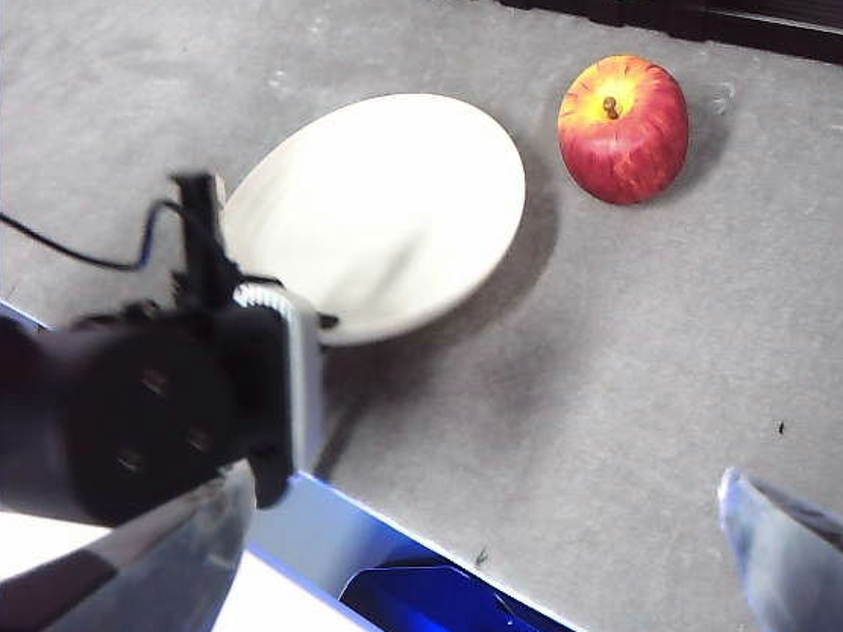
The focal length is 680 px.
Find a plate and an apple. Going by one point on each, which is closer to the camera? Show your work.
Plate: at (388, 205), depth ≈ 45.5 cm
Apple: at (623, 129), depth ≈ 34.7 cm
Compare the depths: 34.7 < 45.5
Closer: apple
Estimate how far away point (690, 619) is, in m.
0.316
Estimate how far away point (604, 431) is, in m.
0.359
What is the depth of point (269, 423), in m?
0.272
